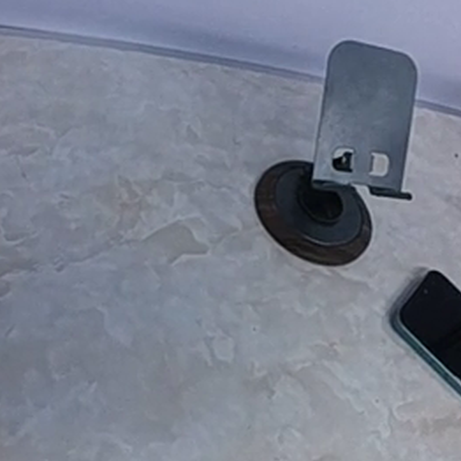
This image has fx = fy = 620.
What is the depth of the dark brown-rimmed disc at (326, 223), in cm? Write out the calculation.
True size ≈ 9.2 cm
Edge pixels: (259, 183), (366, 247)
Size in pixels = √((366 − 259)² + (247 − 183)²) = 125 px
Depth = focal length × true size / size in pixels = 620 × 9.2 / 125 = 45.6 cm
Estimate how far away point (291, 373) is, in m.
0.377
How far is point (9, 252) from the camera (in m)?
0.352
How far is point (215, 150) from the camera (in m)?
0.462
